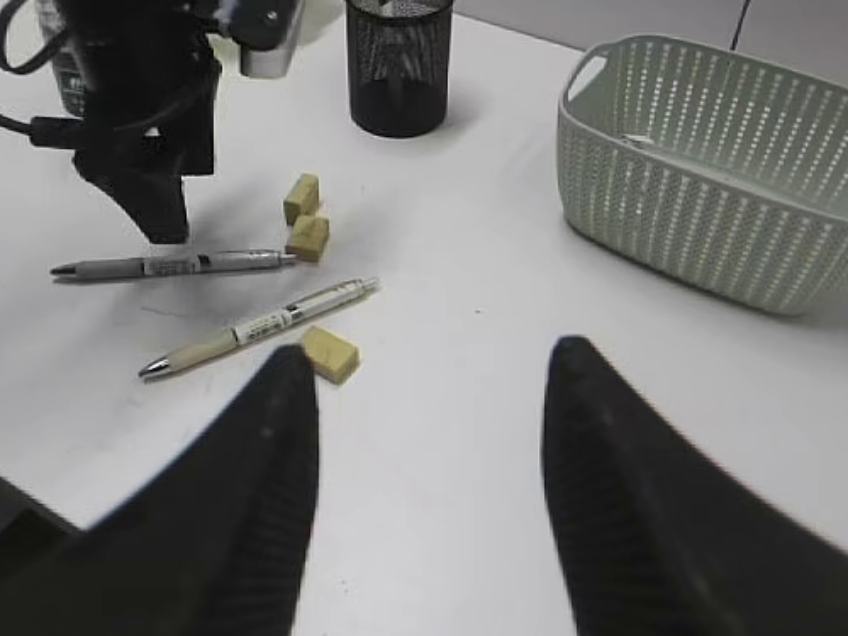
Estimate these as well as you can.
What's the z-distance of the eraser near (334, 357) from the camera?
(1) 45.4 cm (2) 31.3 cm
(1) 45.4 cm
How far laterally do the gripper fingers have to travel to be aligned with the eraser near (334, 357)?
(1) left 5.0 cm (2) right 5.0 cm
(1) left 5.0 cm
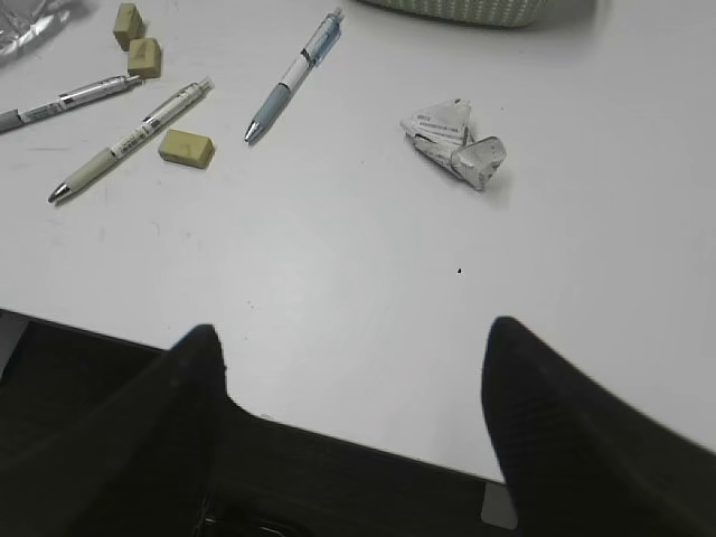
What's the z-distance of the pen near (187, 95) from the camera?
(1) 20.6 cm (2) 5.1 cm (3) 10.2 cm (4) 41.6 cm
(4) 41.6 cm
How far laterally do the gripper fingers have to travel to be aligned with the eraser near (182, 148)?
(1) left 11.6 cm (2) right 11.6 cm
(1) left 11.6 cm
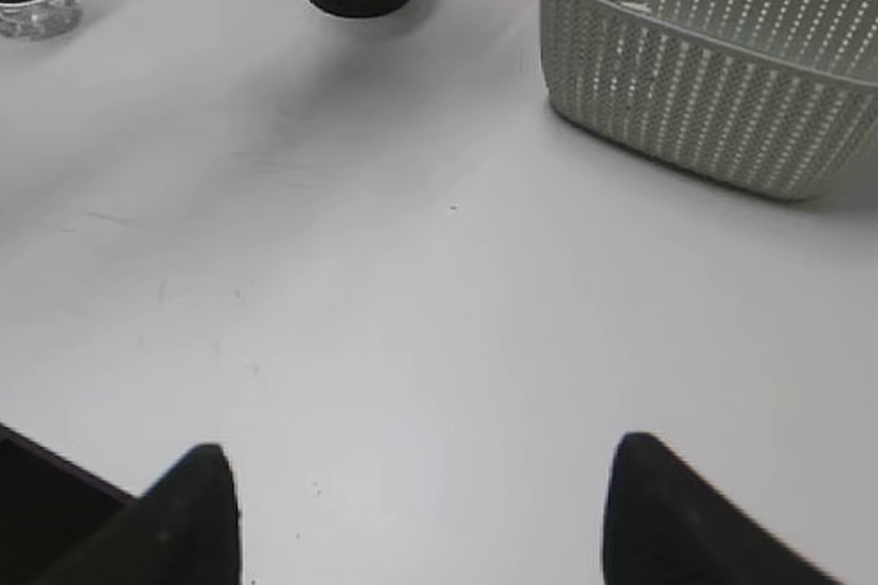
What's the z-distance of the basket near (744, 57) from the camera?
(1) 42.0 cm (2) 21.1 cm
(1) 42.0 cm
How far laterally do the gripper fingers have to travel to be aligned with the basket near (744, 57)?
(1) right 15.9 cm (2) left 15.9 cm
(1) right 15.9 cm
